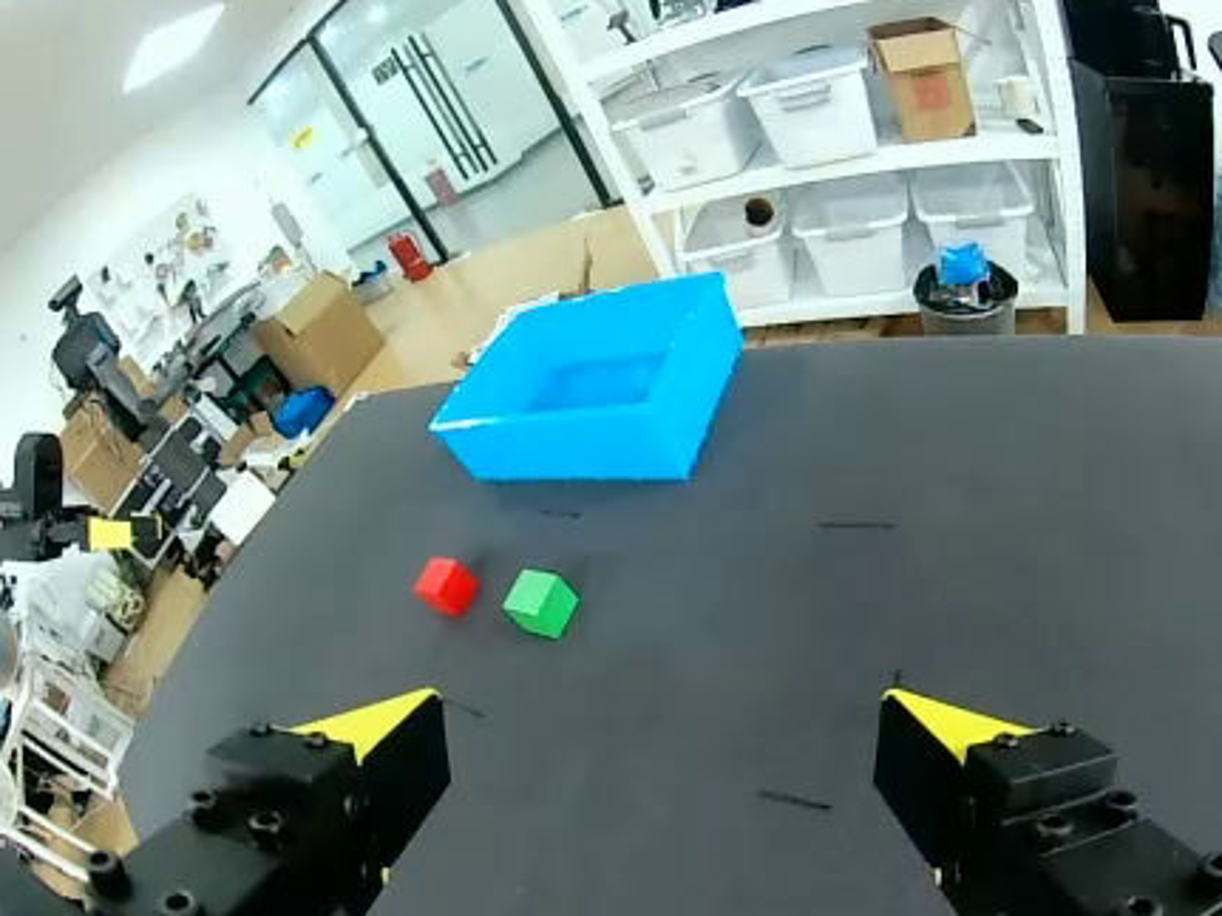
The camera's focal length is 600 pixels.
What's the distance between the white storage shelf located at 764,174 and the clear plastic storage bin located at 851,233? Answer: 26.9 cm
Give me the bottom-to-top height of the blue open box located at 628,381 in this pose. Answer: 7.4 cm
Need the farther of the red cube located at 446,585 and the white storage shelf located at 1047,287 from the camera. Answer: the white storage shelf
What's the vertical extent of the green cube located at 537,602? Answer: 2.8 cm
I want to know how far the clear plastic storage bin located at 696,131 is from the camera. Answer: 125.3 cm
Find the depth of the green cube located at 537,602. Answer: 35.4 cm
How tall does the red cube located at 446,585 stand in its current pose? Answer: 2.7 cm
